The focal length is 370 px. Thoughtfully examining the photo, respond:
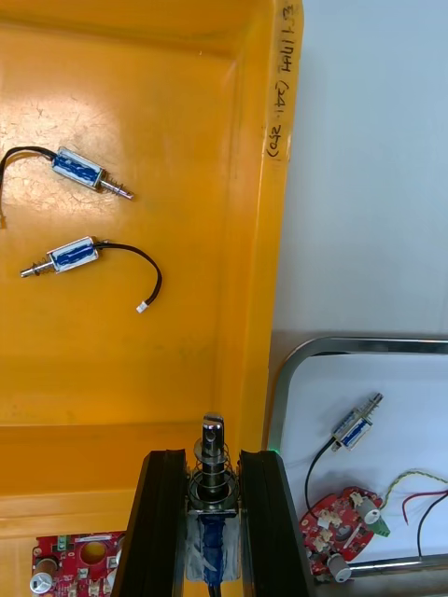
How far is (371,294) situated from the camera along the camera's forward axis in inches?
11.65

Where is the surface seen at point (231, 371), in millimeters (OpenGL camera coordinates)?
(11, -54, -241)

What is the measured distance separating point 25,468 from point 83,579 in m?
0.13

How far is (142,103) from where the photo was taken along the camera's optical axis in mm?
240

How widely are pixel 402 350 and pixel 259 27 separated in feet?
0.77

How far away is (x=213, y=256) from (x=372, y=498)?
0.856ft

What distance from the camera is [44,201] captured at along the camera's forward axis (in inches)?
9.54

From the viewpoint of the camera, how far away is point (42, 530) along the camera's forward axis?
0.22 meters

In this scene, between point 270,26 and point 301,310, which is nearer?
point 270,26

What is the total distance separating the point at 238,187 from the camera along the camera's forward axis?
9.25 inches

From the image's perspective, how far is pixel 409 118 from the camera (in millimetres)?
273

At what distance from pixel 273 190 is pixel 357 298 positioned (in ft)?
0.46

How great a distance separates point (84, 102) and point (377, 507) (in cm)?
38.6

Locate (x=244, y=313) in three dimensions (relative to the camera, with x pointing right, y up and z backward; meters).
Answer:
(0.017, -0.015, -0.218)

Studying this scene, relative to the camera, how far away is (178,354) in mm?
279

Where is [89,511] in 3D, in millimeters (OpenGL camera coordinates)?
(-77, -135, -221)

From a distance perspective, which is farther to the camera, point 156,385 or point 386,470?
point 386,470

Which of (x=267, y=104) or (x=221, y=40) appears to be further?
(x=221, y=40)

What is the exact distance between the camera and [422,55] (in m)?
0.27

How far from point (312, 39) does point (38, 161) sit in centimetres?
20.4

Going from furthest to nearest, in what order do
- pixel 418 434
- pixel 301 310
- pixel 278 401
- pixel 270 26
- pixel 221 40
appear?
pixel 418 434
pixel 301 310
pixel 278 401
pixel 221 40
pixel 270 26

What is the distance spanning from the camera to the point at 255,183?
202mm

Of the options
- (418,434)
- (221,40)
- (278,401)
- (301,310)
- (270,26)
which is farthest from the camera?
(418,434)
